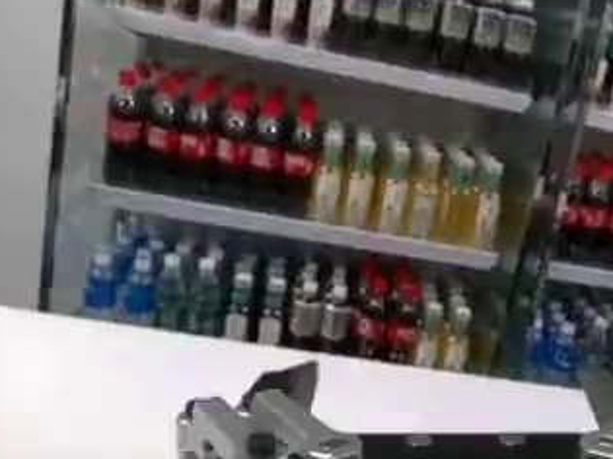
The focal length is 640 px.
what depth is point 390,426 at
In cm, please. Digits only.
56.2
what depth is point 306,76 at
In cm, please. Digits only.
163.4
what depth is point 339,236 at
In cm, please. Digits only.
139.3
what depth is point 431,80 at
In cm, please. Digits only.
133.9
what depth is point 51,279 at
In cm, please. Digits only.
134.9
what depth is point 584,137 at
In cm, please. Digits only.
161.8
